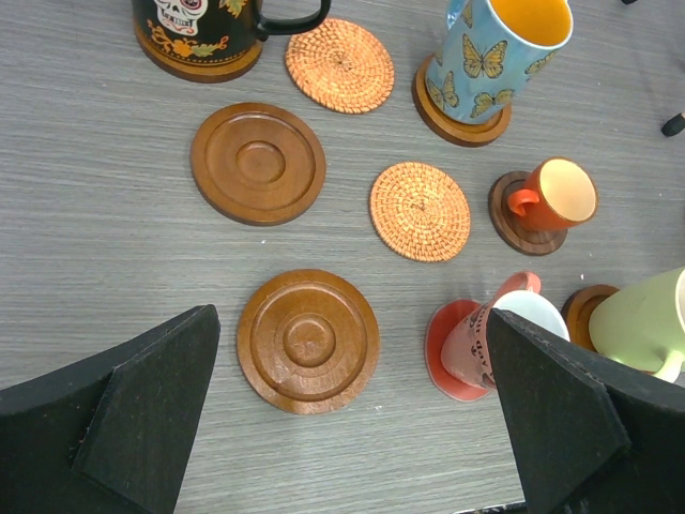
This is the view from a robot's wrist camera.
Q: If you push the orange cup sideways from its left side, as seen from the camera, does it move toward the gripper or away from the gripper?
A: away from the gripper
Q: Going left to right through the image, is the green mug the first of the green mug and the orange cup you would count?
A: no
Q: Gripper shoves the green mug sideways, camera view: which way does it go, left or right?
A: right
